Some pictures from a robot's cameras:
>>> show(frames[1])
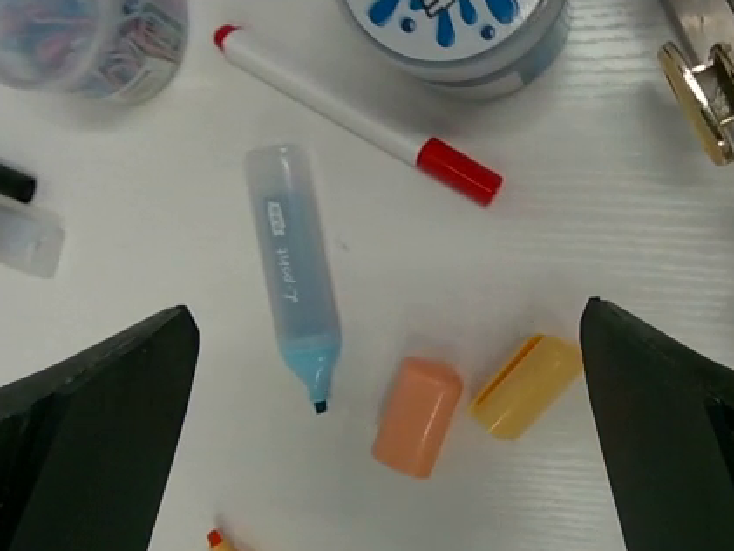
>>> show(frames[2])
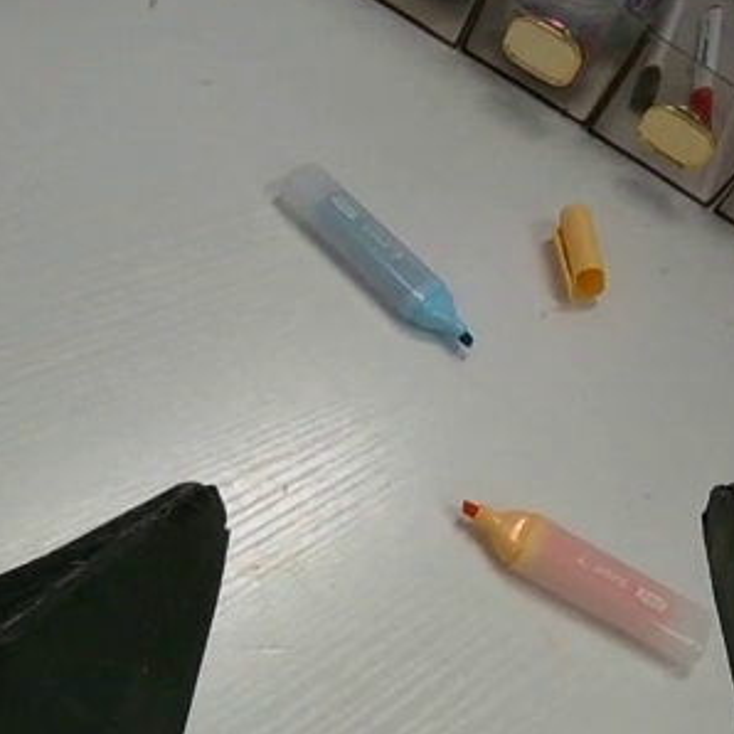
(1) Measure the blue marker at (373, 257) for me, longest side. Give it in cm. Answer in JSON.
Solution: {"result_cm": 10.4}
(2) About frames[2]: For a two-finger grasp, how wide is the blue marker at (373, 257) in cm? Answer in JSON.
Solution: {"result_cm": 2.5}
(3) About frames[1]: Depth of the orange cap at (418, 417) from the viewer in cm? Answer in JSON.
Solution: {"result_cm": 24.7}
